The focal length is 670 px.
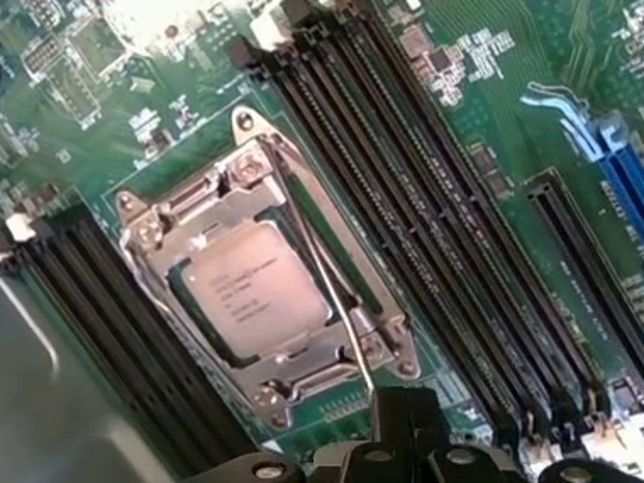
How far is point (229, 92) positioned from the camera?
0.677 ft

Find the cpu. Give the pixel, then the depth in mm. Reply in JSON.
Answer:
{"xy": [258, 288], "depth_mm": 219}

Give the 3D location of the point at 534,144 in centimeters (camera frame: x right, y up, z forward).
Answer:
(5.9, 2.7, 18.2)

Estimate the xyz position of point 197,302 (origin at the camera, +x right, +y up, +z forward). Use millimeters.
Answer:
(-43, -21, 234)

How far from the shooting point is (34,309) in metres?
0.264

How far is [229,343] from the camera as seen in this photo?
0.233 m

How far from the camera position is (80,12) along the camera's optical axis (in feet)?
0.700

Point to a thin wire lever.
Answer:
(341,312)

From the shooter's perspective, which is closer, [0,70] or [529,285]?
[529,285]

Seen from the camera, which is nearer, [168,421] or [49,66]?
[49,66]

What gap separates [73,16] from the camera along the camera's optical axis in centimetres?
21.5

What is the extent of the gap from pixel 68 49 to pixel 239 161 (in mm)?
70

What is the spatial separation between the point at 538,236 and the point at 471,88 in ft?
0.154

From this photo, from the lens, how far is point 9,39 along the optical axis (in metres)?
0.226

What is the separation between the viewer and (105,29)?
0.699 ft

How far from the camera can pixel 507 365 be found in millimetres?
204

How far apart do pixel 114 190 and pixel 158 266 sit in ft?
0.102

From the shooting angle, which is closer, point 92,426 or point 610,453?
point 610,453

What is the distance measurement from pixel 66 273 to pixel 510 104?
169 mm
